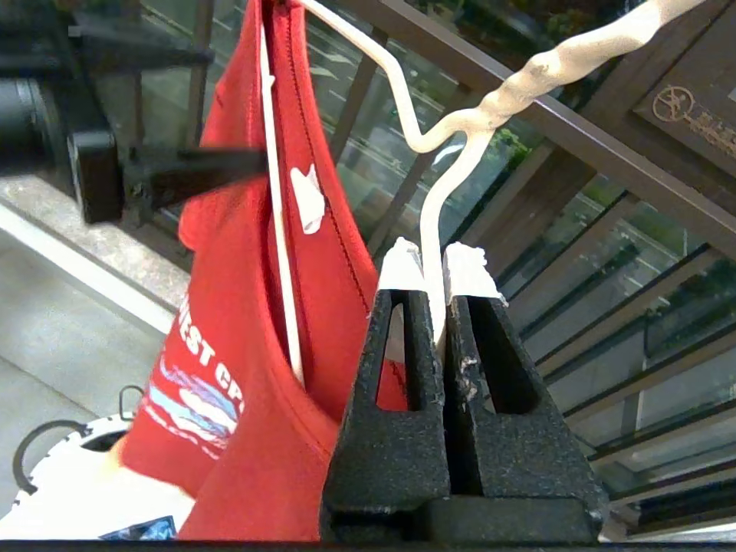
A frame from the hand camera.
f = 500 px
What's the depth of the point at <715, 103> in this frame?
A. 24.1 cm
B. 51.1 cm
B.
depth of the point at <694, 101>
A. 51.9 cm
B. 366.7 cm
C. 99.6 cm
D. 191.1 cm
A.
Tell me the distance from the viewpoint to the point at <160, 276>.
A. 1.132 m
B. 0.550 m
A.
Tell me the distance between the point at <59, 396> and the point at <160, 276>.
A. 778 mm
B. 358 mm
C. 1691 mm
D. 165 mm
B.
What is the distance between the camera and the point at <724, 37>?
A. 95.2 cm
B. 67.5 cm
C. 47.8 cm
C.
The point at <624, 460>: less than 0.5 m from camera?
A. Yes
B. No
B.
